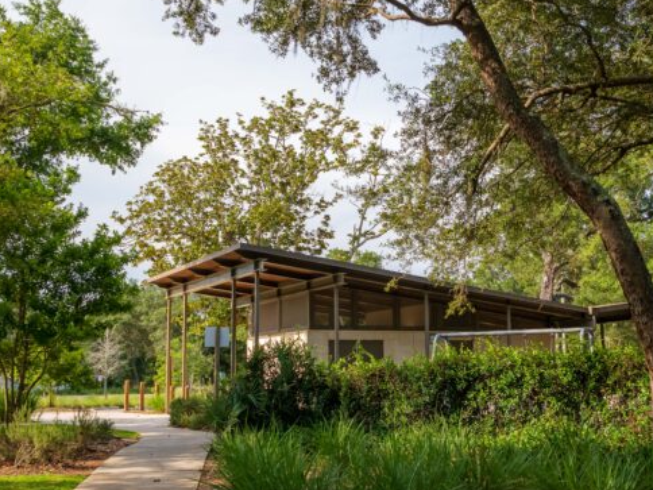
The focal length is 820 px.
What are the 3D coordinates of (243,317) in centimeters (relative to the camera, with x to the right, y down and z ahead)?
(-278, 245, 2810)

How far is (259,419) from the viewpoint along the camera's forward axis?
1272cm

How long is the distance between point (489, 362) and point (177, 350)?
35.1 m

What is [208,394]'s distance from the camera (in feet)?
64.7

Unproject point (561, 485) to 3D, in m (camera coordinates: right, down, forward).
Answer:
(1.84, 1.87, 6.41)

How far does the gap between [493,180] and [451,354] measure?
2507 millimetres

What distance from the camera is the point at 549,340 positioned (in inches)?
840

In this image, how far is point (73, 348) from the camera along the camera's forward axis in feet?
49.1

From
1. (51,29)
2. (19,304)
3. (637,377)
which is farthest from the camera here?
(51,29)

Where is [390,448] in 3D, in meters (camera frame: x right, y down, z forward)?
(0.57, 1.78, 7.25)

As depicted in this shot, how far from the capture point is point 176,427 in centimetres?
1797

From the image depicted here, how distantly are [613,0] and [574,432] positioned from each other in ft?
17.4

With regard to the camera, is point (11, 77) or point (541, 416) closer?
point (541, 416)

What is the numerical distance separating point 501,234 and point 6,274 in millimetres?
7722

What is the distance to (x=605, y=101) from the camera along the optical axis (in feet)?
35.4

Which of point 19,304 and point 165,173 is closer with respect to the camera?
point 19,304

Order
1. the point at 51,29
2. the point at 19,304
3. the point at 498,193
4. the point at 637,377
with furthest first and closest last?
1. the point at 51,29
2. the point at 19,304
3. the point at 498,193
4. the point at 637,377

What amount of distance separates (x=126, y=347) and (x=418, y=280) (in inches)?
1705

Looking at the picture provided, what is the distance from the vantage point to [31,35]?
1427 cm

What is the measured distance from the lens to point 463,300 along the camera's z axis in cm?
1167

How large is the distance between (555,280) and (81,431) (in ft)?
87.6

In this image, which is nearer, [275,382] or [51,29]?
[275,382]

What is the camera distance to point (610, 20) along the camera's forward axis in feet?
33.0
